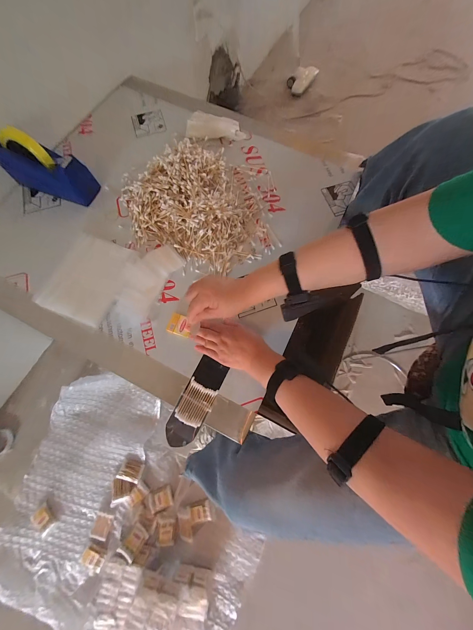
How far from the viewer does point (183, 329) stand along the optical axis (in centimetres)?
48.0

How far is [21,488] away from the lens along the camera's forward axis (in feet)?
2.535

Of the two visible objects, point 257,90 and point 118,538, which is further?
point 257,90

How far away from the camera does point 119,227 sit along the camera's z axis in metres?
0.561

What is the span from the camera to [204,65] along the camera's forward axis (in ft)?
3.445

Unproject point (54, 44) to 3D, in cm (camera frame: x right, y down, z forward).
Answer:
(-58.3, -87.0, 74.3)

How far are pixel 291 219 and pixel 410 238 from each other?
32.5cm

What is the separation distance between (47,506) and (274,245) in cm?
107.0

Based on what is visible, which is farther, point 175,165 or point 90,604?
point 90,604

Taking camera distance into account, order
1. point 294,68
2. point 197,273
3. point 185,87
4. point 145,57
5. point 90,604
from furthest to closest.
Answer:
point 294,68, point 185,87, point 145,57, point 90,604, point 197,273

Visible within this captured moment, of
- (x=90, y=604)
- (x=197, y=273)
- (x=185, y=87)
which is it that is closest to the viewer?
(x=197, y=273)

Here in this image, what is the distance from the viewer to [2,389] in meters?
0.852

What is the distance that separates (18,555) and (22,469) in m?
0.235

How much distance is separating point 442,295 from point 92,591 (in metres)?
1.191

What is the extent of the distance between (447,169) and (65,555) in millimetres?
1350

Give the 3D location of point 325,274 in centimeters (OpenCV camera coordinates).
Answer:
(13.7, -6.1, 35.5)

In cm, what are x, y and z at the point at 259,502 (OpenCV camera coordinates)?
(3.5, 28.8, 35.5)

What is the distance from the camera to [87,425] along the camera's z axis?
0.826 metres

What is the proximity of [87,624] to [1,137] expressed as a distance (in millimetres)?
1259

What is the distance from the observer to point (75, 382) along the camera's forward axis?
2.457 feet

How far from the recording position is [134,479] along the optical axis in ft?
2.548

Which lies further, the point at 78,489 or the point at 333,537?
the point at 78,489

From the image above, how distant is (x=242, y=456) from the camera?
0.417 meters
